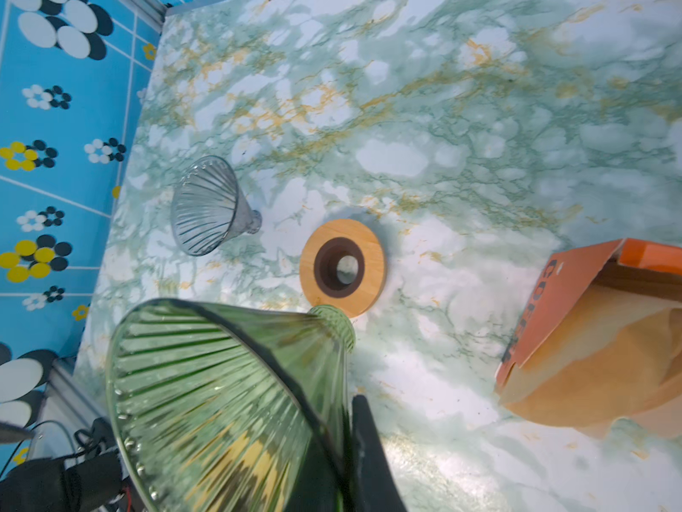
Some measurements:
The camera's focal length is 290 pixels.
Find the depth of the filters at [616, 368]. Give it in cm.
14.2 cm
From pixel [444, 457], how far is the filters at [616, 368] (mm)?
173 mm
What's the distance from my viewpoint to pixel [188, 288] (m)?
0.446 m
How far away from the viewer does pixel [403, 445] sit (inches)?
11.0 in
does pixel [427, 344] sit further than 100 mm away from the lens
Yep
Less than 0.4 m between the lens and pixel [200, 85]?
Nope
